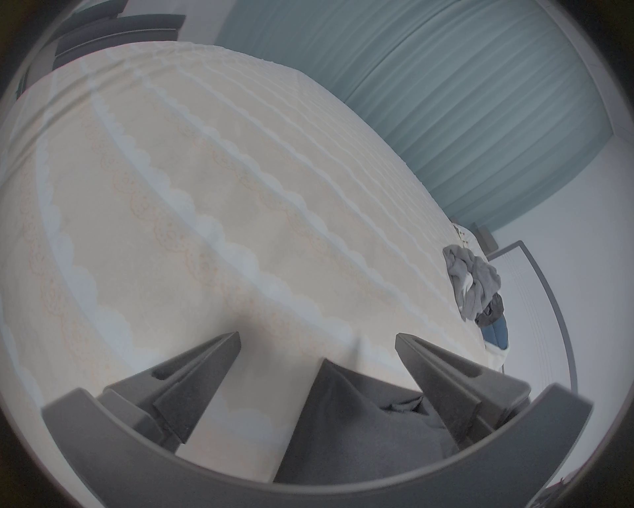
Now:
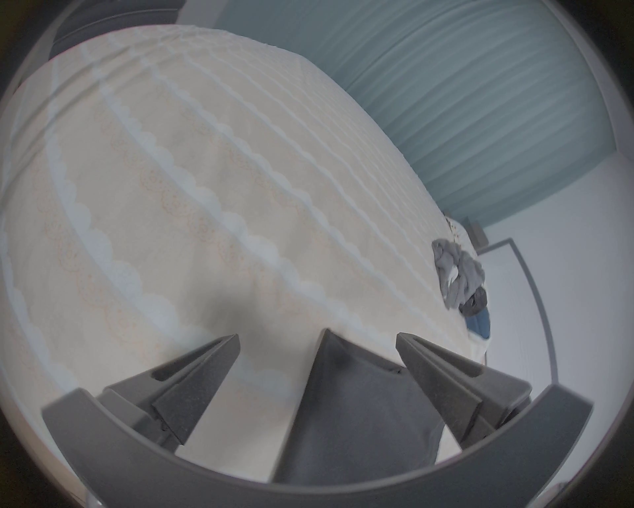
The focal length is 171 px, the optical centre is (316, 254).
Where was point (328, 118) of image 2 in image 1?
[326, 124]
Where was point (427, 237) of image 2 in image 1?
[438, 244]
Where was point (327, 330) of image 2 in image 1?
[325, 361]
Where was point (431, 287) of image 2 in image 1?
[446, 297]
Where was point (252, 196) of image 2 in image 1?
[234, 199]
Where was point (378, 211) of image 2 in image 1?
[384, 216]
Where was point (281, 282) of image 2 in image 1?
[265, 300]
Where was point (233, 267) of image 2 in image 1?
[203, 280]
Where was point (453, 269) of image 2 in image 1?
[467, 276]
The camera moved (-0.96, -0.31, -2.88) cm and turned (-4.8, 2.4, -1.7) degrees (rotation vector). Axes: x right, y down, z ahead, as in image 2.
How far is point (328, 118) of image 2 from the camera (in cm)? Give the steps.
In image 1: (326, 124)
Lens distortion: too large to triangulate
Estimated depth ≈ 33.6 cm
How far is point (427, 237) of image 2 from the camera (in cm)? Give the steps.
In image 1: (438, 244)
Lens distortion: too large to triangulate
Estimated depth ≈ 46.8 cm
